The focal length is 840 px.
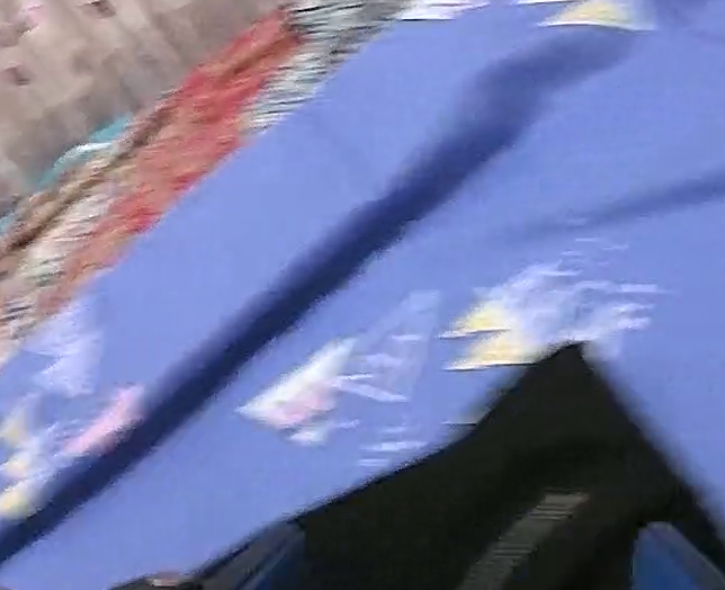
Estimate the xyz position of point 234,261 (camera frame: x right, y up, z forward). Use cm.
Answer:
(-9.4, 2.5, 60.9)

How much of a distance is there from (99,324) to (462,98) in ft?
1.110

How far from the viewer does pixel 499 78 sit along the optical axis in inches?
22.16

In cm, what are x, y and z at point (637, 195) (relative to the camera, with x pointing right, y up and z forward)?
(12.9, 4.9, 38.2)

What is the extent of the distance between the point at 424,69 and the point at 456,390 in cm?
31.5

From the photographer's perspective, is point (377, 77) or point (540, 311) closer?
point (540, 311)

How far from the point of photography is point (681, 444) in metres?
0.246

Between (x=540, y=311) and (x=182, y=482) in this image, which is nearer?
(x=540, y=311)

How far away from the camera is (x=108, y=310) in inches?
26.24

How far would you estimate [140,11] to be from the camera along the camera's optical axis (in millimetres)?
1295

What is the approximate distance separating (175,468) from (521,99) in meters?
0.339

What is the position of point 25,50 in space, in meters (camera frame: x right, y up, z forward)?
(-0.566, 0.407, 1.277)

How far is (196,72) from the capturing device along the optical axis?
993 mm

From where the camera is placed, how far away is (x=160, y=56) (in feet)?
4.372

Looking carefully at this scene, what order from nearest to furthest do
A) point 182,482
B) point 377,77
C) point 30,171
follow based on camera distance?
point 182,482 < point 377,77 < point 30,171

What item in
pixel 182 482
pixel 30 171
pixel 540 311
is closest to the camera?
pixel 540 311

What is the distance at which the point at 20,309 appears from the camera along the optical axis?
0.761m

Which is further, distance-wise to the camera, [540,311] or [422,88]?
[422,88]

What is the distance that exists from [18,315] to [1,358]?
0.044 metres

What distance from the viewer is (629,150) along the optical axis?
419 mm

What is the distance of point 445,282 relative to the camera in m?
0.463

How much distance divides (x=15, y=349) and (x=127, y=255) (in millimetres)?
154

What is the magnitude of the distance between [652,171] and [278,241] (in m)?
0.289
